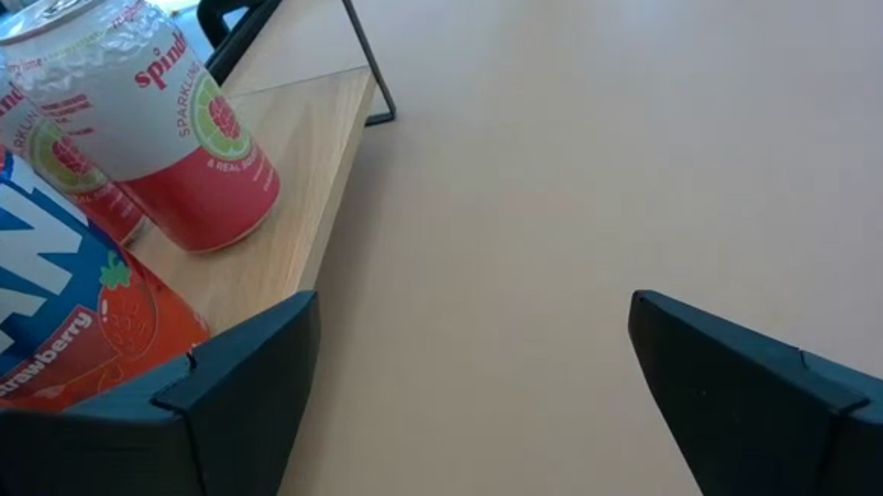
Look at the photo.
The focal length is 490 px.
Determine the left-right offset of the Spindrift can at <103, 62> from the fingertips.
0.135 meters to the left, roughly.
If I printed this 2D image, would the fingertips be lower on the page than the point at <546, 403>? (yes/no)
No.
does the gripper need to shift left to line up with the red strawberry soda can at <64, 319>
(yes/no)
yes
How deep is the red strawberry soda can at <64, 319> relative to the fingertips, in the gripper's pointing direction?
Close to 0.034 meters.
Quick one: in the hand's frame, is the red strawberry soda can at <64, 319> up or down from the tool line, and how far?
It's 0.022 meters down.
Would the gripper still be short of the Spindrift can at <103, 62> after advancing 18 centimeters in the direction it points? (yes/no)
no
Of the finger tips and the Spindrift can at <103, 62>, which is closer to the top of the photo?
The Spindrift can at <103, 62> is closer to the top edge than the finger tips.
